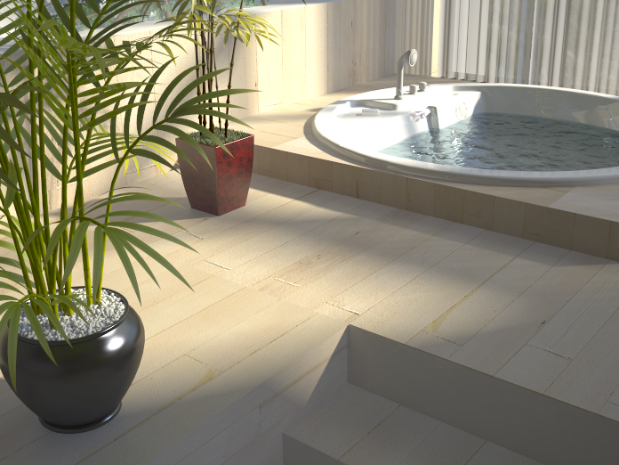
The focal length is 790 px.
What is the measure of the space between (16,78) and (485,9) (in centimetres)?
359

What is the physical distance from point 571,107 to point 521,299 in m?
2.03

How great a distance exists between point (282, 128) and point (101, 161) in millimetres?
816

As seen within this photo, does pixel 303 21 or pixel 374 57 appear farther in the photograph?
pixel 374 57

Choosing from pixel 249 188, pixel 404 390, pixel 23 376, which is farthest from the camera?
pixel 249 188

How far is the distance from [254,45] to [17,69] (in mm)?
1222

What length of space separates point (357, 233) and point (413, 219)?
24cm

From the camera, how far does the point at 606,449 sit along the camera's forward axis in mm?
1710

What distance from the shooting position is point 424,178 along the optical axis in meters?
2.77

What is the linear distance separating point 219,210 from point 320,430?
107 centimetres

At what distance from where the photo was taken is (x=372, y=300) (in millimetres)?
2186

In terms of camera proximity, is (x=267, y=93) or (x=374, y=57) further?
(x=374, y=57)

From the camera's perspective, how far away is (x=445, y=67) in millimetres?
4876

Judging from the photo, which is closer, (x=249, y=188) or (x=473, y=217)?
(x=473, y=217)

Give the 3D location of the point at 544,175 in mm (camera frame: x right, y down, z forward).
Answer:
(798, -196, 2686)

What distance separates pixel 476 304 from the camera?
85.2 inches

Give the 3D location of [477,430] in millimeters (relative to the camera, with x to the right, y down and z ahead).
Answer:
(396, 466, 1906)

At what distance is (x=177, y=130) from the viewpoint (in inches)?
58.7

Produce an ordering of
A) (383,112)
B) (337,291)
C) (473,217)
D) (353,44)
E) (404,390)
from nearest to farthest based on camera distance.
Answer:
1. (404,390)
2. (337,291)
3. (473,217)
4. (383,112)
5. (353,44)

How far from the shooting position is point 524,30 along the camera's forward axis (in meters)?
4.50

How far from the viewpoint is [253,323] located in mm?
2071

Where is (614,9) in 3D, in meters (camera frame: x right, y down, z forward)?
(1.62, -1.19, 4.18)

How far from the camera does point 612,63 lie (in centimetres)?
423
